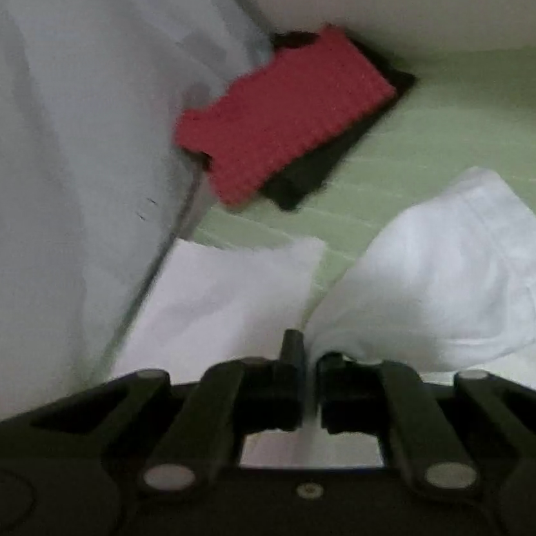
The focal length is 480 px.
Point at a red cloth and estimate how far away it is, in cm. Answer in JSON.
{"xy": [280, 111], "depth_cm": 59.7}
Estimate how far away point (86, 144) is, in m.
0.59
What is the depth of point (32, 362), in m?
0.58
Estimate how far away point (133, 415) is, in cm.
7.0
